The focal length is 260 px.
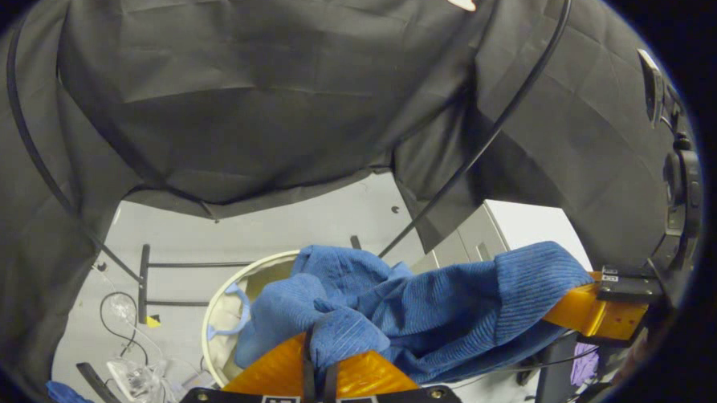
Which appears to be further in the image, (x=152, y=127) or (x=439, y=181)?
(x=439, y=181)

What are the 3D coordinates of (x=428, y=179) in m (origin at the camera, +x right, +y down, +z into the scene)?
(0.392, -0.138, 1.385)

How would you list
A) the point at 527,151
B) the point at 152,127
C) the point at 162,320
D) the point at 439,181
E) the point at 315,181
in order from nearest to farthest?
the point at 162,320 → the point at 152,127 → the point at 527,151 → the point at 315,181 → the point at 439,181

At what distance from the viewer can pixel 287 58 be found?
0.66 m

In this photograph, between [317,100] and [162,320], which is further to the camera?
[317,100]

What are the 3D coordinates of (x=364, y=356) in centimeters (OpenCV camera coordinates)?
(0.7, 8.7, 10.5)

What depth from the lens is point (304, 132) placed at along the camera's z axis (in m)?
0.89

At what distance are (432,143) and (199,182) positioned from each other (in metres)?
1.15

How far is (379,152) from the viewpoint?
1.22m

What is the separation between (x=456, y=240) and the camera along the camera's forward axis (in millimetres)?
662

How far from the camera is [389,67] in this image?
0.81 m

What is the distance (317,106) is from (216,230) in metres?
0.64

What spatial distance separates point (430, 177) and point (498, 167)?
42.1cm

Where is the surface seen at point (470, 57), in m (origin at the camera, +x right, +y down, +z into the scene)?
(0.531, -0.706, 0.878)

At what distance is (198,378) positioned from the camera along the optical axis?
17.74 inches

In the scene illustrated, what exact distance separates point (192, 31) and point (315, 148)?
67.6 cm

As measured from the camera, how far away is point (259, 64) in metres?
0.64

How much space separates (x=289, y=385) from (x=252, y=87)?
0.84 meters

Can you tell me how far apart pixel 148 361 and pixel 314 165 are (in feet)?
3.46

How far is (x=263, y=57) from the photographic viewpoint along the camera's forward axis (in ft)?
2.05

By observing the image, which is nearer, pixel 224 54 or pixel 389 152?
pixel 224 54

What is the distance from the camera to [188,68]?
542 mm

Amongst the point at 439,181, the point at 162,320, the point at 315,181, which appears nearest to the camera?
the point at 162,320
